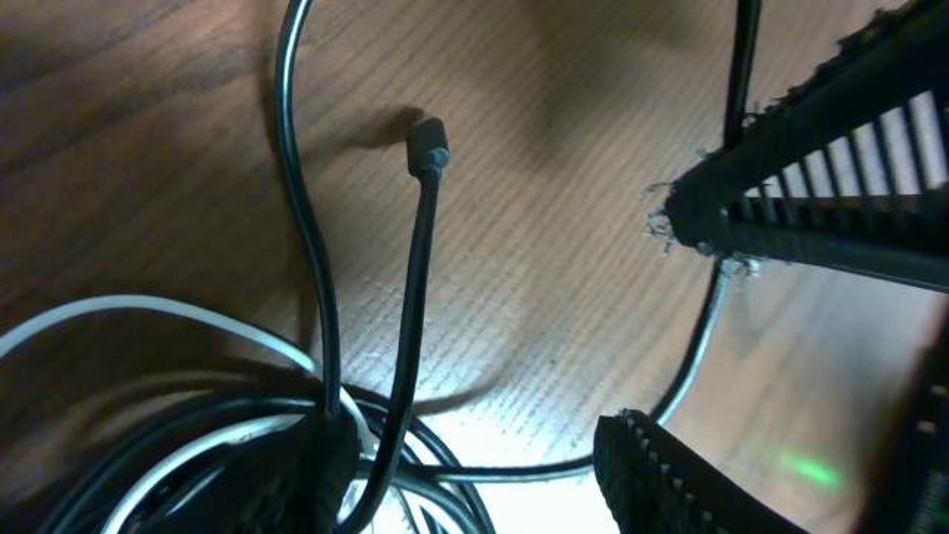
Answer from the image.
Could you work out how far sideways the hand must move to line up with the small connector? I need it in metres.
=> Left by 0.014 meters.
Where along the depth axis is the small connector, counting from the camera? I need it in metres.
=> 0.136 meters.
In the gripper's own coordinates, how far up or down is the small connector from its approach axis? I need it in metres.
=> Up by 0.045 meters.
